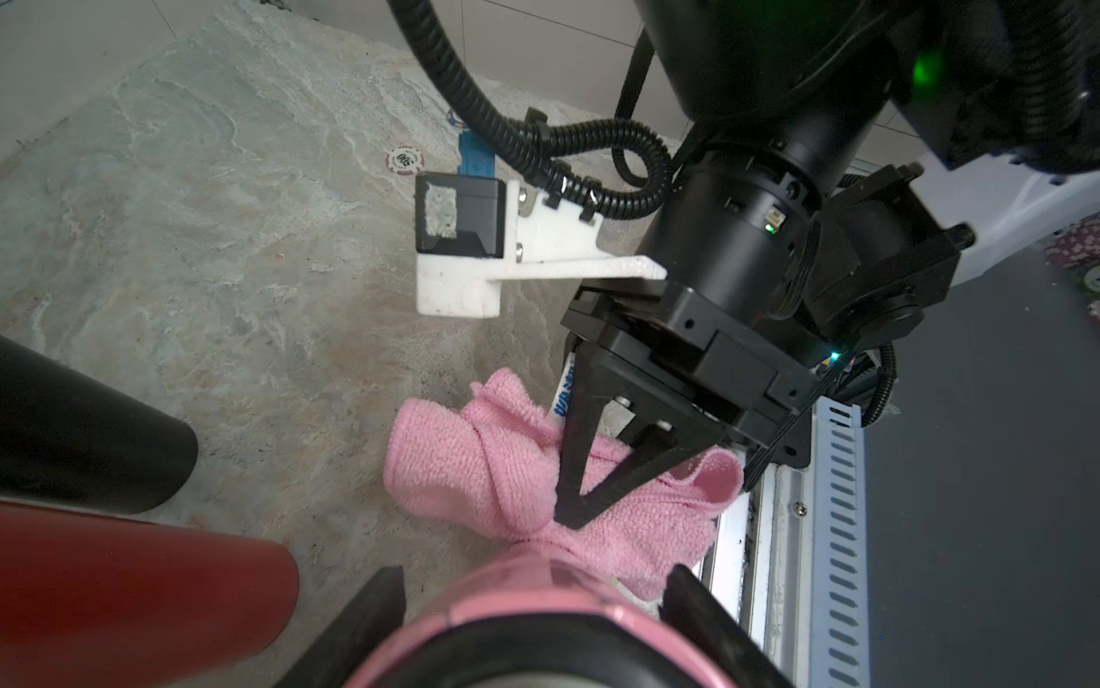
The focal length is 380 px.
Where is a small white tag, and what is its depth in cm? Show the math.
Location: (559, 407)
Endpoints: (554, 423), (573, 353)
Span in the image = √((573 - 554)² + (423 - 353)²) = 73 px
Real span ≈ 3.1 cm
Distance = focal length · real span / span in the image = 380 · 3.1 / 73 = 16.1 cm
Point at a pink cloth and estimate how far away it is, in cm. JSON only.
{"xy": [471, 464], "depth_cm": 15.7}
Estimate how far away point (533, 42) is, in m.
0.505
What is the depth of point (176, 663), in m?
0.160
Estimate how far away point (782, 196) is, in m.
0.137
